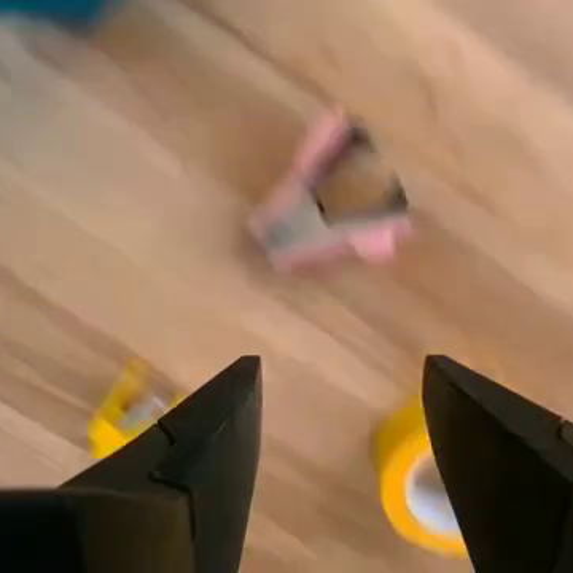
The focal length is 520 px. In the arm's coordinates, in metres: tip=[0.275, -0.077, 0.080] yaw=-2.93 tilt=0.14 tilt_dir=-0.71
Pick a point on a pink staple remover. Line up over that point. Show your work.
Pink staple remover: pixel (304, 228)
Going straight down, the gripper lands at: (349, 275)
Error right in the image: about -0.018 m
Error up in the image: about 0.018 m
Image right, in the arm's axes = (cos(yaw), sin(yaw)) = (cos(-2.93), sin(-2.93)) = (-0.978, -0.210)
Image up, in the arm's axes = (-sin(yaw), cos(yaw)) = (0.210, -0.978)
Move = error right * image right + error up * image up = -0.018 * (-0.978, -0.210) + 0.018 * (0.210, -0.978) = (0.021, -0.014) m
New position = tip + move = (0.275, -0.077) + (0.021, -0.014) = (0.296, -0.091) m
Length of the move = sqrt(0.021^2 + (-0.014)^2) = 0.025 m
Lined up before the move (within 0.02 m)? 0.025 >= 0.02, so no
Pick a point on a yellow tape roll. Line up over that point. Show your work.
Yellow tape roll: pixel (417, 476)
Going straight down, the gripper lands at: (349, 275)
Error right in the image: about 0.031 m
Error up in the image: about -0.086 m
Image right, in the arm's axes = (cos(yaw), sin(yaw)) = (cos(-2.93), sin(-2.93)) = (-0.978, -0.210)
Image up, in the arm's axes = (-sin(yaw), cos(yaw)) = (0.210, -0.978)
Move = error right * image right + error up * image up = 0.031 * (-0.978, -0.210) + (-0.086) * (0.210, -0.978) = (-0.048, 0.078) m
New position = tip + move = (0.275, -0.077) + (-0.048, 0.078) = (0.227, 0.001) m
Length of the move = sqrt((-0.048)^2 + 0.078^2) = 0.092 m
Lined up before the move (within 0.02 m)? 0.092 >= 0.02, so no
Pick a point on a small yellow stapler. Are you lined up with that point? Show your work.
Small yellow stapler: pixel (126, 417)
Going straight down, the gripper lands at: (349, 275)
Error right in the image: about -0.093 m
Error up in the image: about -0.063 m
Image right, in the arm's axes = (cos(yaw), sin(yaw)) = (cos(-2.93), sin(-2.93)) = (-0.978, -0.210)
Image up, in the arm's axes = (-sin(yaw), cos(yaw)) = (0.210, -0.978)
Move = error right * image right + error up * image up = -0.093 * (-0.978, -0.210) + (-0.063) * (0.210, -0.978) = (0.078, 0.081) m
New position = tip + move = (0.275, -0.077) + (0.078, 0.081) = (0.353, 0.004) m
Length of the move = sqrt(0.078^2 + 0.081^2) = 0.112 m
Lined up (within 0.02 m)? 0.112 >= 0.02, so no
